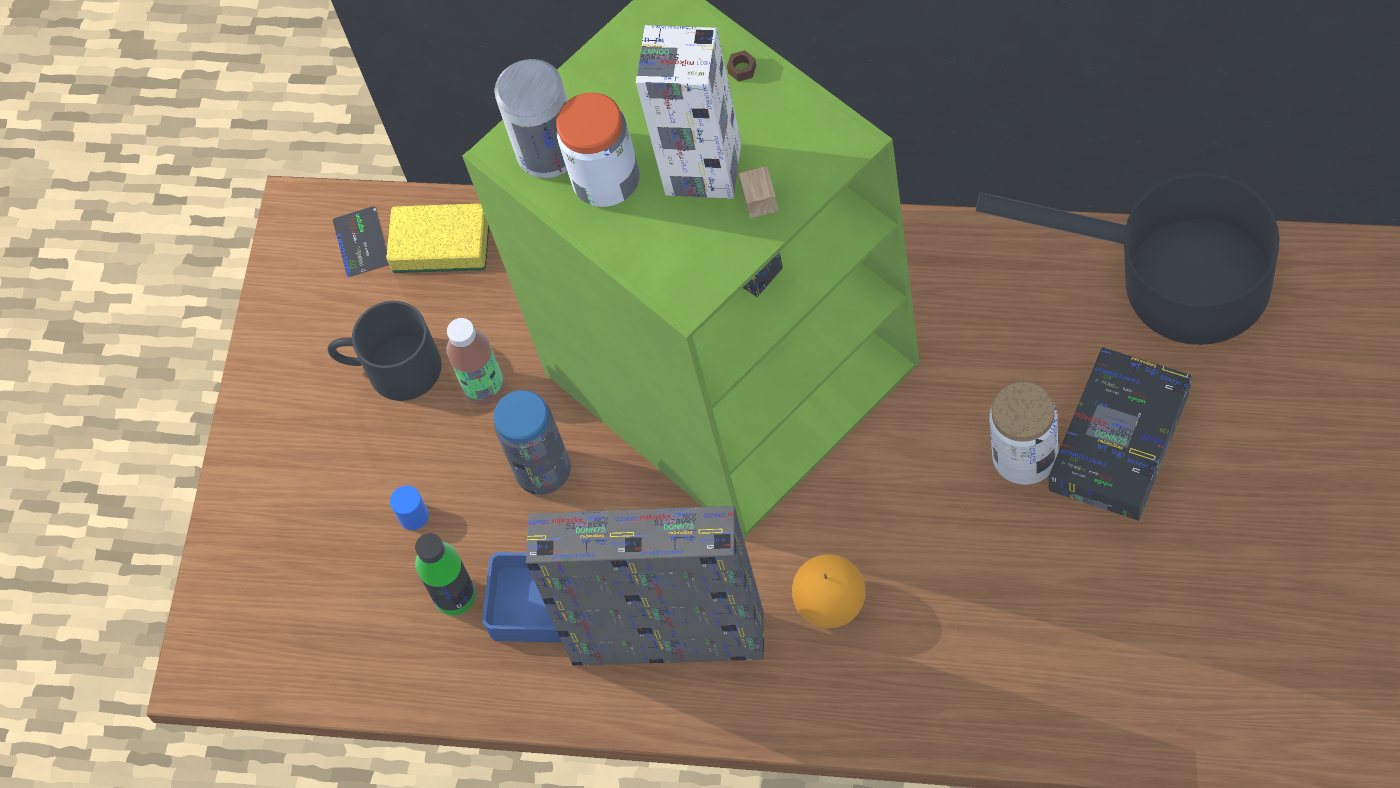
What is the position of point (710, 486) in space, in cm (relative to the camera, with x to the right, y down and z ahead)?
(1.1, 10.1, 304.4)

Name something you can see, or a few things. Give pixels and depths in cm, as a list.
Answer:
- sponge [437,238]: 330.4 cm
- jar [597,149]: 267.4 cm

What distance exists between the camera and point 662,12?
2866 mm

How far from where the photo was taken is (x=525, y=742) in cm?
303.8

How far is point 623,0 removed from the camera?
3574 millimetres

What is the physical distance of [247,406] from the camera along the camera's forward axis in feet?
10.73

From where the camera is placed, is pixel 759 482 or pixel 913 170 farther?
pixel 913 170

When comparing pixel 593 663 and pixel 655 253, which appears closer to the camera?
pixel 655 253

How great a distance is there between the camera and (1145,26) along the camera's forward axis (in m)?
3.48

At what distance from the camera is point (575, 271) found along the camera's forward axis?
9.236 ft

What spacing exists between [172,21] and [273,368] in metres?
1.37

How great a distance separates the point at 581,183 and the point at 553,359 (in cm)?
46.1

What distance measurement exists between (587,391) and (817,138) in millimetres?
512

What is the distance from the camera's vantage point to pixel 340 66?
14.472 feet

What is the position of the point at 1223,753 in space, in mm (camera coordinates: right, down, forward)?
(548, 377, 2934)

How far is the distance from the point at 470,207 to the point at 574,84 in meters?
0.51

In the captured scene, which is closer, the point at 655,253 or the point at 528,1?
the point at 655,253

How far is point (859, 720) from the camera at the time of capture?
3.00 metres
